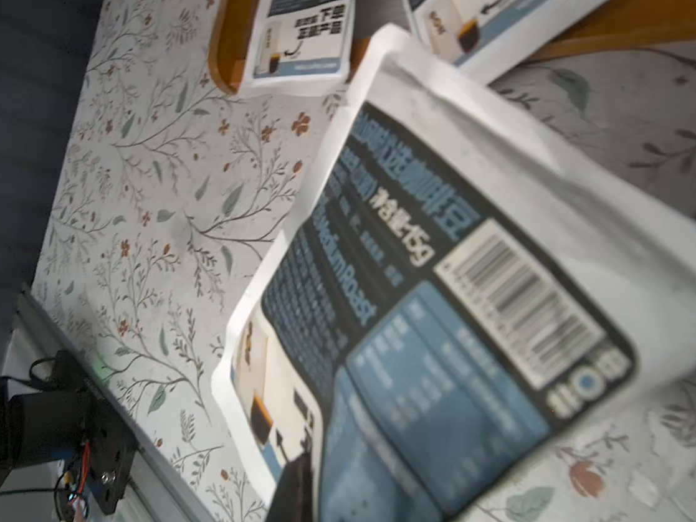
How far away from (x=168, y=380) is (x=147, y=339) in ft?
0.17

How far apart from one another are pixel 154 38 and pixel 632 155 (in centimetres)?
47.2

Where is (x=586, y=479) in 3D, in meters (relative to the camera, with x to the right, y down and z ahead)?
(0.095, 0.082, 0.175)

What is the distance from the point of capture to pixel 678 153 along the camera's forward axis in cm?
16.9

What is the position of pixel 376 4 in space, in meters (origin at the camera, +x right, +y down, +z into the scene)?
(0.018, -0.157, 0.269)

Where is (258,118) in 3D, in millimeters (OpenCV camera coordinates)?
(-72, -107, 327)

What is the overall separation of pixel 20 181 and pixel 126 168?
0.778 ft

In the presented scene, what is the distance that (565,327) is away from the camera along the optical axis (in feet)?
0.22

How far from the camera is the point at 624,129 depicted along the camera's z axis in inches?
7.13

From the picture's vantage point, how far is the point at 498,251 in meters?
0.08

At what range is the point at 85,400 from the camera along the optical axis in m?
0.41

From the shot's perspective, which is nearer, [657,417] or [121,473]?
[657,417]

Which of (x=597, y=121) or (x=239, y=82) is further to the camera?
(x=239, y=82)

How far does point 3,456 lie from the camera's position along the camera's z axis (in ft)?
1.12

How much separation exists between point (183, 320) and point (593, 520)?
302 millimetres

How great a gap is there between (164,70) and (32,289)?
1.212ft

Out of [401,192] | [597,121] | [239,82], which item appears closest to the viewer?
[401,192]

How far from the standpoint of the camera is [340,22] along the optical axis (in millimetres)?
236

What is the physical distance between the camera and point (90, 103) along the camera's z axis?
1.769 feet

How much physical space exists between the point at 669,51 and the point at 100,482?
19.43 inches

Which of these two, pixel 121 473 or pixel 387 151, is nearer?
pixel 387 151

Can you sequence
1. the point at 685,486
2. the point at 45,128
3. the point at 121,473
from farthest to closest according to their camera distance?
the point at 45,128 → the point at 121,473 → the point at 685,486

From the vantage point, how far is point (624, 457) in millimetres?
169
